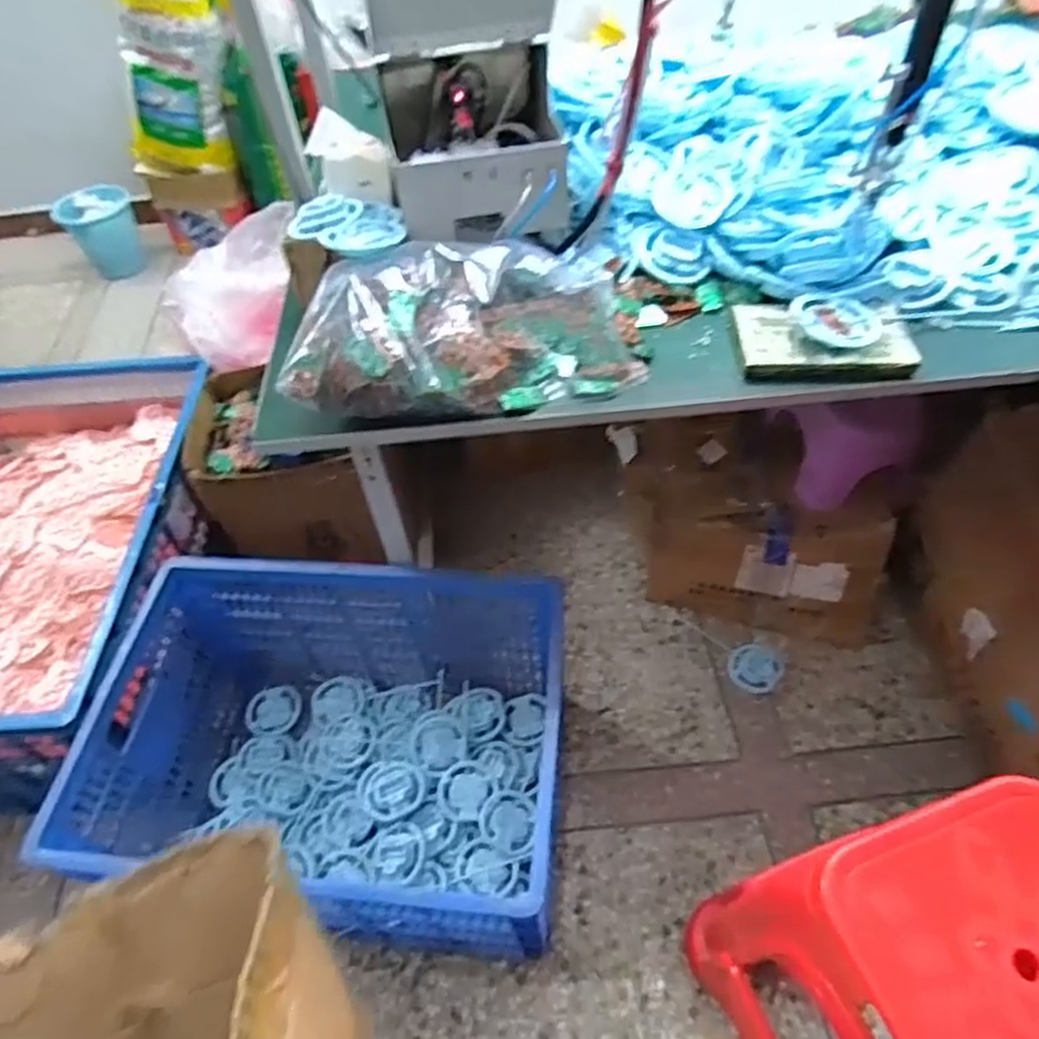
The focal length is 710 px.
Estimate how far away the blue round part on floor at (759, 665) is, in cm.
147.2
